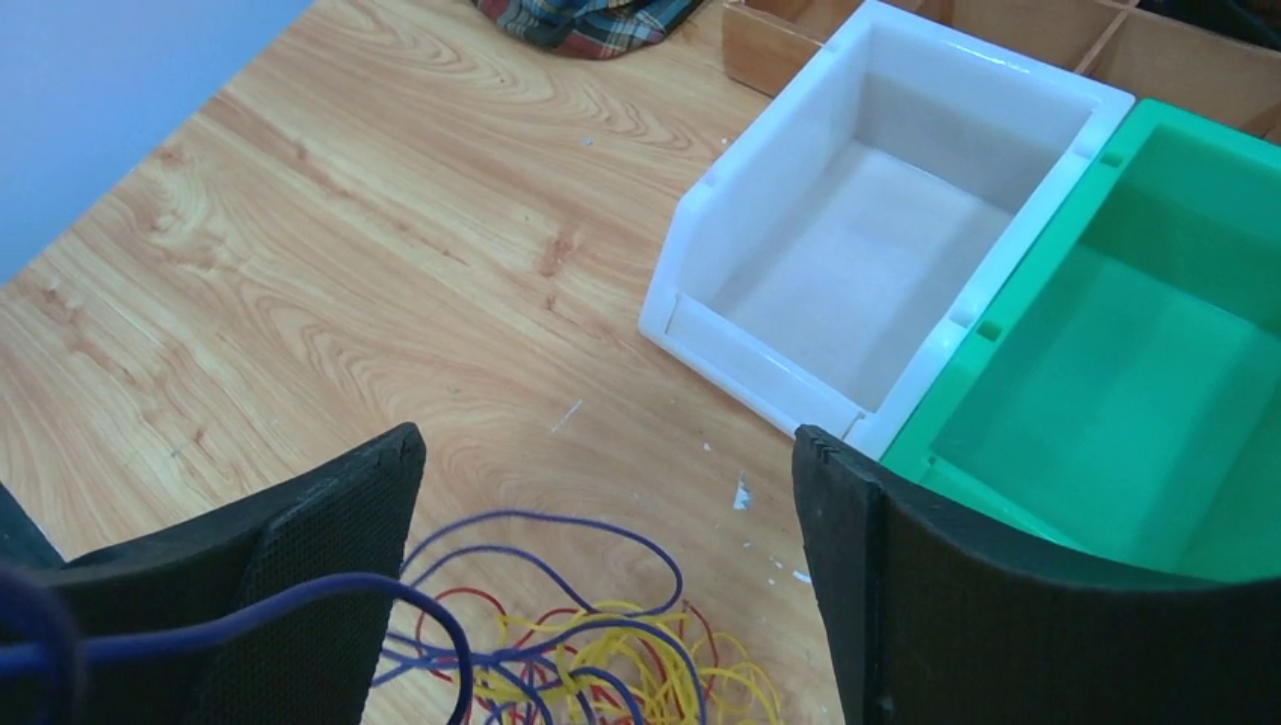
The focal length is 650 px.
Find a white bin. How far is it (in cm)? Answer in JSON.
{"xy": [860, 219], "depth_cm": 33.9}
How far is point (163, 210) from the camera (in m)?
0.436
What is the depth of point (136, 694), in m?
0.064
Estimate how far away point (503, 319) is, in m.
0.354
